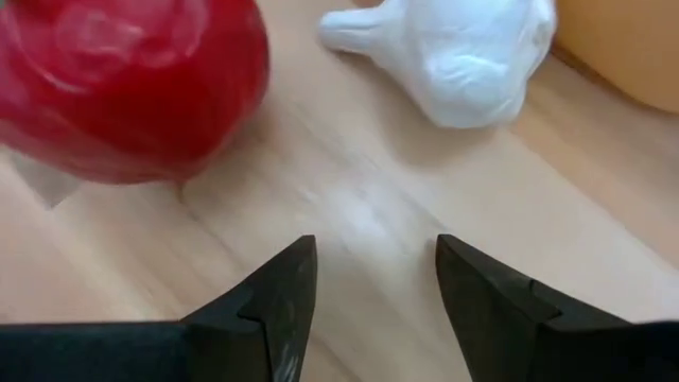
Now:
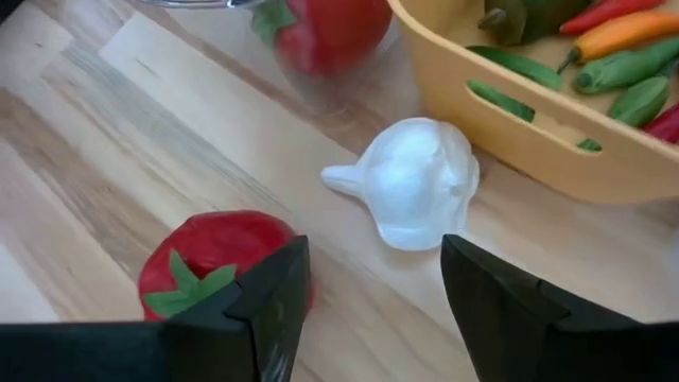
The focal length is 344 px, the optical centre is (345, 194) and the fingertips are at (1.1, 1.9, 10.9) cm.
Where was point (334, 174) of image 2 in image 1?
[345, 19]
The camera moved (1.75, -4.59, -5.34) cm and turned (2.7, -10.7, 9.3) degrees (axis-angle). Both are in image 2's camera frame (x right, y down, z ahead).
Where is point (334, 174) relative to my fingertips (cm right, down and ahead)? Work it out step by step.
Match in image 1: (345, 19)
Lens distortion: small
With the camera's turn undone = (345, 19) rotated by (-2.7, 10.7, -9.3) degrees = (382, 34)
Shift in y = 34 - 174 = -140 px
Pixels from centre = 34 - 194 = -160 px
Depth = (focal length * move down - pixels from centre * move ahead) / shift = (344 * (-4.59) - (-160) * (-5.34)) / (-140) = (-1578.96 - 854.4) / (-140) = -2433.36 / (-140) = 17.4 cm
Right of the camera = (x - centre x) * depth / focal length = (334 - 345) * 17.4 / 344 = -0.6 cm
Down from the camera = (y - centre y) * depth / focal length = (174 - 194) * 17.4 / 344 = -1.0 cm
Offset = (right, down, depth) - fingertips = (-0.6, -1.0, 17.4) - (1.1, 1.9, 10.9) = (-1.7, -2.9, 6.5) cm
Between the fingers? no
